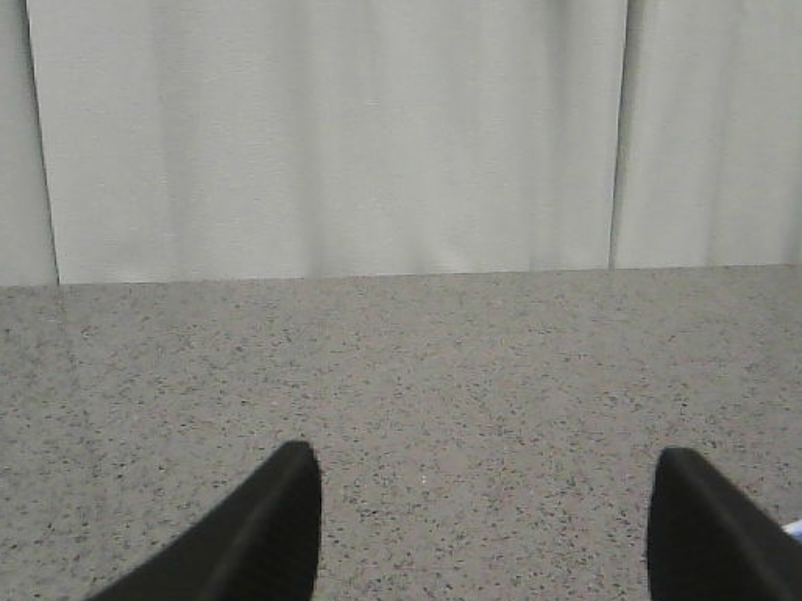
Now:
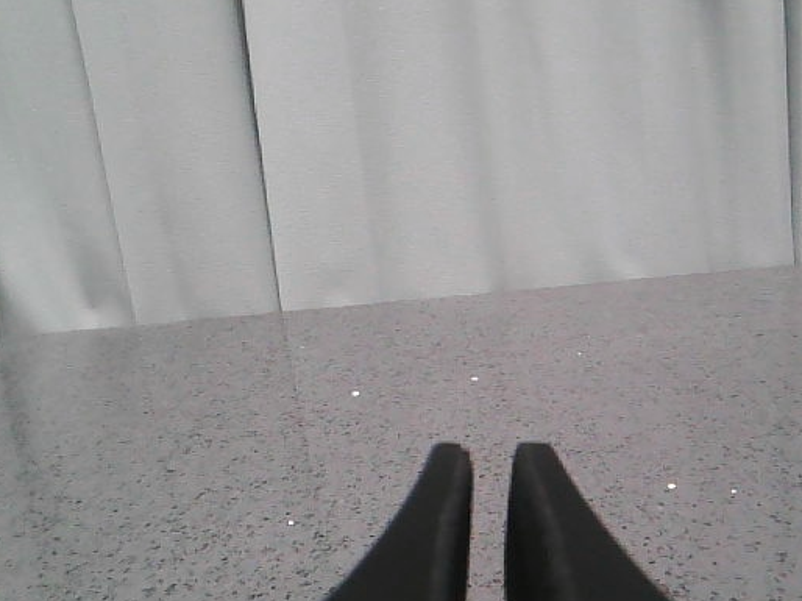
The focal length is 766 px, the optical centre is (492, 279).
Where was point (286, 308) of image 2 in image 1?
[64, 280]
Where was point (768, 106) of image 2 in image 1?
[600, 114]
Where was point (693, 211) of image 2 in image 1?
[519, 209]
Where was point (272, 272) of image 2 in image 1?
[48, 240]
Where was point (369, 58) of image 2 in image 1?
[174, 11]
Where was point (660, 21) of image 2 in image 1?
[503, 12]
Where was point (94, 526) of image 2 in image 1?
out of view
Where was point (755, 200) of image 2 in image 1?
[580, 203]
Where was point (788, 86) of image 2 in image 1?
[621, 95]
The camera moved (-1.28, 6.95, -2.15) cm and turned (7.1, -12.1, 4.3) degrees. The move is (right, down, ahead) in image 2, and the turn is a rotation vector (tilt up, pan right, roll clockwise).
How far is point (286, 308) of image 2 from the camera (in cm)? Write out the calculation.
In image 1: (64, 280)
Lens distortion: small
With the camera's turn undone = (64, 280) rotated by (-7.1, 12.1, -4.3) degrees = (258, 395)
Shift in y = 395 - 308 = 87 px
Pixels from centre = 395 - 279 = 116 px
Depth = (focal length · move down - pixels from centre · move ahead) / shift = (766 · 6.95 - 116 · (-2.15)) / 87 = (5323.7 - (-249.4)) / 87 = 5573.1 / 87 = 64.1 cm
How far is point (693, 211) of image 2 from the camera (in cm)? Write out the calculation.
In image 1: (519, 209)
Lens distortion: small
With the camera's turn undone = (519, 209) rotated by (-7.1, 12.1, -4.3) degrees = (682, 296)
Shift in y = 296 - 211 = 85 px
Pixels from centre = 296 - 279 = 17 px
Depth = (focal length · move down - pixels from centre · move ahead) / shift = (766 · 6.95 - 17 · (-2.15)) / 85 = (5323.7 - (-36.55)) / 85 = 5360.25 / 85 = 63.1 cm
